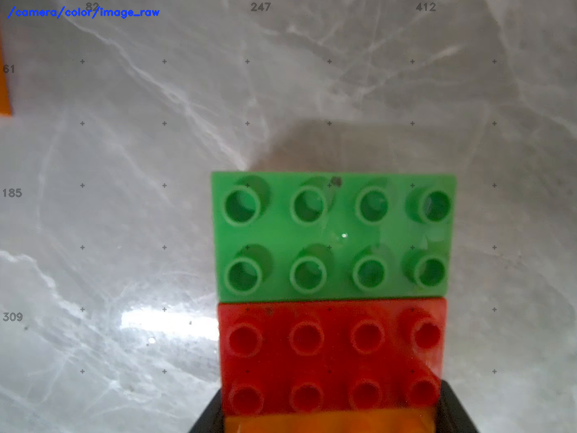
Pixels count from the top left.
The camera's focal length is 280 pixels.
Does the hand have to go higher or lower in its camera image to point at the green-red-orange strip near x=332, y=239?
up
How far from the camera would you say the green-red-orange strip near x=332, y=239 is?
7.1 centimetres
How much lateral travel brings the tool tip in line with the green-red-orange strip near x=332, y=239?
right by 0.5 centimetres
